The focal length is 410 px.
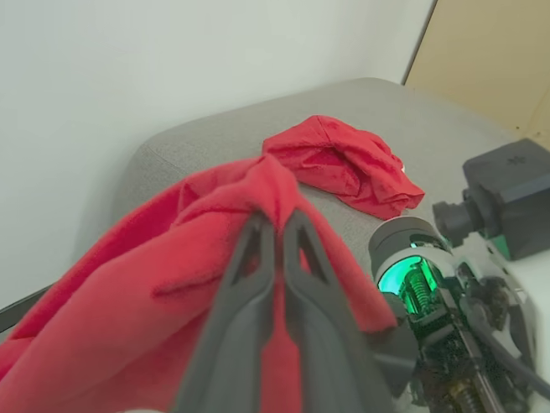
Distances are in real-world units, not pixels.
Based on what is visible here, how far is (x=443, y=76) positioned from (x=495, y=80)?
0.645 feet

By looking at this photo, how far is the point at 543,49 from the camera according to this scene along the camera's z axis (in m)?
1.385

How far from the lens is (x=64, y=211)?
64.3 centimetres

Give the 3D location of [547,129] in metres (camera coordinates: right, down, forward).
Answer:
(1.030, -0.287, 1.483)

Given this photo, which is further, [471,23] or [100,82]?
[471,23]

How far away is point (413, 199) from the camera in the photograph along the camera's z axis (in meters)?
0.534

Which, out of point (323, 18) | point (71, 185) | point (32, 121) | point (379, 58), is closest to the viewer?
point (32, 121)

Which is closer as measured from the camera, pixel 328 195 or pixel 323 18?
pixel 328 195

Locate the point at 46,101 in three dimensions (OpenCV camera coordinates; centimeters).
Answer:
(-29.5, -13.4, 51.7)

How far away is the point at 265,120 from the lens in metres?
0.718

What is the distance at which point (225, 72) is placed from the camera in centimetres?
77.0

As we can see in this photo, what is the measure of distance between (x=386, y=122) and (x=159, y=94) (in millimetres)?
478

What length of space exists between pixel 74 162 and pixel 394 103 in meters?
0.762

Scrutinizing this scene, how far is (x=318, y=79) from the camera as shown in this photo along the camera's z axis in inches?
42.85

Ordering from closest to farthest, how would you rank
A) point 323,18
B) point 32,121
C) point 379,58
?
point 32,121
point 323,18
point 379,58

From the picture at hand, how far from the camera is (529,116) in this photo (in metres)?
1.496

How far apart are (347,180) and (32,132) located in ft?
1.362

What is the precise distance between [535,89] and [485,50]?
231mm

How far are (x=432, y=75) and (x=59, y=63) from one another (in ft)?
4.886

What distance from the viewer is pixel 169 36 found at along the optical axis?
616 mm

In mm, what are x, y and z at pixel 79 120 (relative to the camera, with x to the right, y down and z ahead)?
(-277, -121, 572)

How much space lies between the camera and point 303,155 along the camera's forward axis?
1.739 feet

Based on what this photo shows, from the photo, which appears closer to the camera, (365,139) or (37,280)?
(365,139)
